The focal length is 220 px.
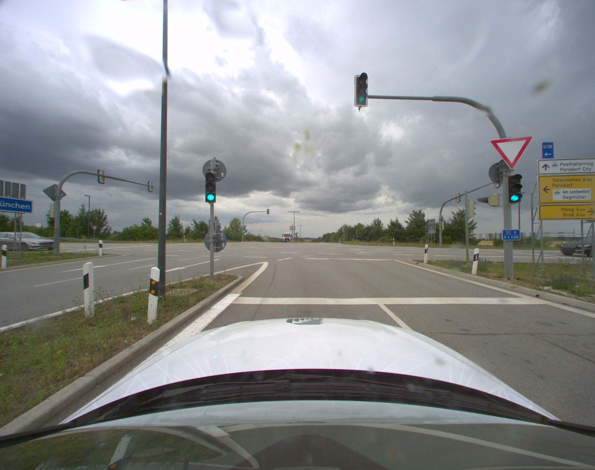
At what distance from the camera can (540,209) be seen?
8.49 m

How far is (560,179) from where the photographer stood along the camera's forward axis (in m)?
8.42

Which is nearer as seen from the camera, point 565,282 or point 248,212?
point 565,282

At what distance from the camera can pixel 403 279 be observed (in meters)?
7.54

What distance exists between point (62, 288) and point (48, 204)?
36.8ft

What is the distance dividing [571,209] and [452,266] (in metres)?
4.58

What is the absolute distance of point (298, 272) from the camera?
8864 millimetres

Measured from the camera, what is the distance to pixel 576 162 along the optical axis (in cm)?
839

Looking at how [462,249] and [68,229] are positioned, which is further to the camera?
[68,229]

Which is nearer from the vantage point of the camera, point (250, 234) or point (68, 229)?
point (68, 229)

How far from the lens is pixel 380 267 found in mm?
10427

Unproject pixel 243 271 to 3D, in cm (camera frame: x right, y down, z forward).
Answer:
(-234, 152, 901)

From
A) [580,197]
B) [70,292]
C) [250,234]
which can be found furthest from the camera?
[250,234]

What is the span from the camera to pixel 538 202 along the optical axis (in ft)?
27.4

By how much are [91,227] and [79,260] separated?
27992 mm

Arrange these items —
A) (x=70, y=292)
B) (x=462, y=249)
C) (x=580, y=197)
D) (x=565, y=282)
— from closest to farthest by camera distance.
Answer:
(x=565, y=282) < (x=70, y=292) < (x=580, y=197) < (x=462, y=249)

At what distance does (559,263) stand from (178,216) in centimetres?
5075

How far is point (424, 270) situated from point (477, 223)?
32.3m

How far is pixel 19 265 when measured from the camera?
1065cm

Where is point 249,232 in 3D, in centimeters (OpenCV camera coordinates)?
(-1384, -31, 5898)

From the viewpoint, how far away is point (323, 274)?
8.55 metres

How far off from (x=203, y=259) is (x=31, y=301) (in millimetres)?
7868

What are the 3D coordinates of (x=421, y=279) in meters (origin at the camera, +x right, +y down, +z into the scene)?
(4.05, 1.53, 7.52)
